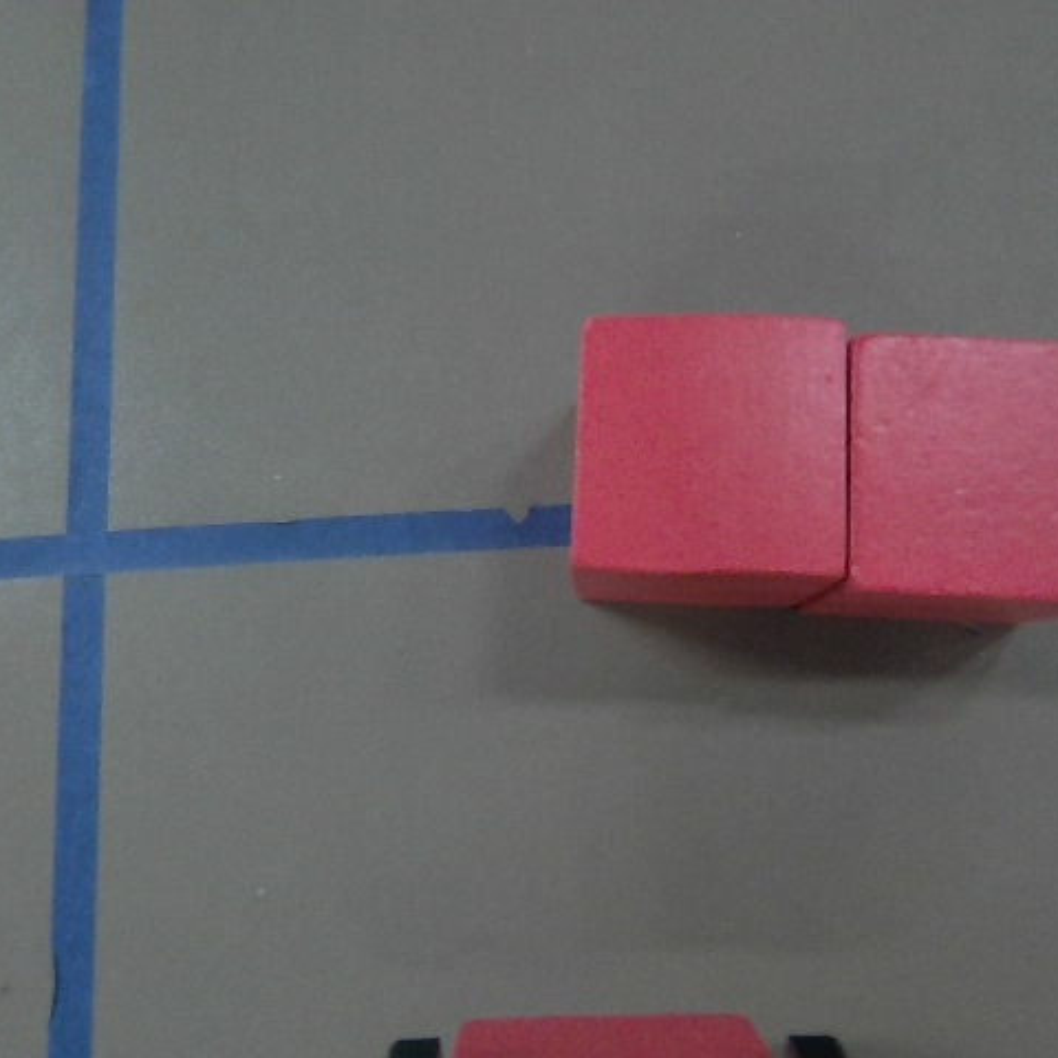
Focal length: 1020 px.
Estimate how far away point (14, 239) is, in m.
0.254
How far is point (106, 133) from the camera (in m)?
0.259
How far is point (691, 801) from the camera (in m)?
0.226
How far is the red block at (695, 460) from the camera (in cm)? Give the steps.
True size ≈ 4.7 cm
Opposite edges: (578, 460), (845, 460)
Apparent size = 845 - 578 = 267 px
Depth = focal length · true size / apparent size = 1020 · 4.7 / 267 = 18.0 cm
